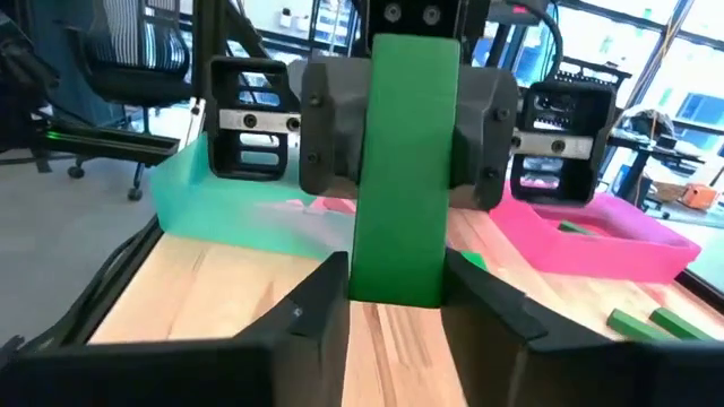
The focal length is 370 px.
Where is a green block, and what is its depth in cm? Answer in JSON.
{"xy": [398, 253], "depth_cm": 10.1}
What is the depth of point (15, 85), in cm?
46.9
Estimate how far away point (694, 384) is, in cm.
3.9
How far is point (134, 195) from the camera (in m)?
1.97
